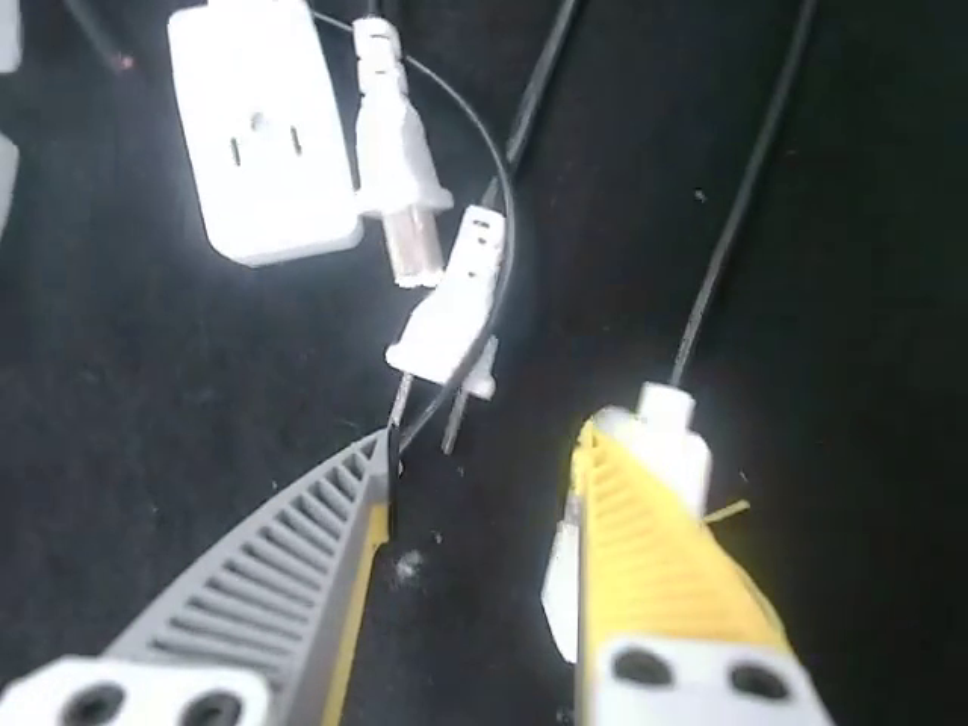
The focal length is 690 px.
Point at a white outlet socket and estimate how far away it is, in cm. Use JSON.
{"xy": [266, 129], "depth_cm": 13.9}
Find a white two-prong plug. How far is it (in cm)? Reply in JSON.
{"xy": [451, 301], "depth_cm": 14.7}
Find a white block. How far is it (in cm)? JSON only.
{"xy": [667, 421], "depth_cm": 14.3}
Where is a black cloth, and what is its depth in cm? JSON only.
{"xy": [849, 227], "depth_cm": 15.3}
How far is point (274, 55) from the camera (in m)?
0.14
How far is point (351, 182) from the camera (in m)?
0.14
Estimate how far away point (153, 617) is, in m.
0.08
